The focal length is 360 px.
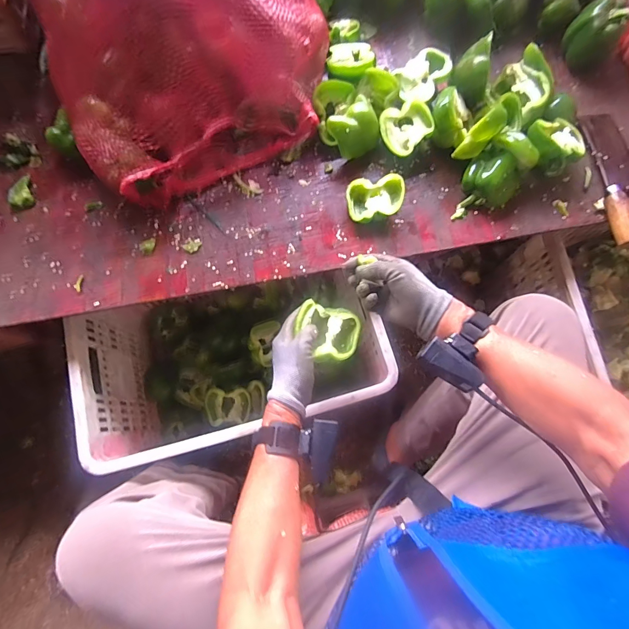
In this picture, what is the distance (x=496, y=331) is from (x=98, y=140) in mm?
595

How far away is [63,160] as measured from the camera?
24.72 inches

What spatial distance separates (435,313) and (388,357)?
6.60 inches

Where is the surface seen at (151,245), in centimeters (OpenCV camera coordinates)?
(-25.5, -10.6, 57.1)

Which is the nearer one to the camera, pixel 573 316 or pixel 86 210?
pixel 573 316

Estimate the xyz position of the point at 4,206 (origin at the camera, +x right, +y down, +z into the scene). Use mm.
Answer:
(-515, -178, 608)

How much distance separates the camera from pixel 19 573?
772 mm

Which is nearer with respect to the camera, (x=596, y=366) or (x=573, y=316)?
(x=573, y=316)

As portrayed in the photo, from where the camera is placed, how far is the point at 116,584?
13.25 inches

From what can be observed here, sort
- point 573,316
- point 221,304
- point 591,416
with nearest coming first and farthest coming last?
point 591,416 < point 573,316 < point 221,304

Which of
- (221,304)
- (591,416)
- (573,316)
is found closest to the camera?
(591,416)

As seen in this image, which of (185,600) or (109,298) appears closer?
(185,600)

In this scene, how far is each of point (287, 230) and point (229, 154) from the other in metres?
0.174

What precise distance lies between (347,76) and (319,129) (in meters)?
0.106

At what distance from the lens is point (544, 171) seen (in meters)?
0.598

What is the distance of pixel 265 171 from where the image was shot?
614 mm

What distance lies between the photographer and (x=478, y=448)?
1.595 ft

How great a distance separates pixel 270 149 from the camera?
2.002ft

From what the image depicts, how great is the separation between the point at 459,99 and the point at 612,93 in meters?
0.310

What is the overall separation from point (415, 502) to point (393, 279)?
28.0 centimetres

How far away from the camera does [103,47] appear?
54.2cm

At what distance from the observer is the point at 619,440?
32.4 cm

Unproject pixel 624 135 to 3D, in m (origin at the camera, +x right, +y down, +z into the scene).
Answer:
(0.534, -0.307, 0.645)
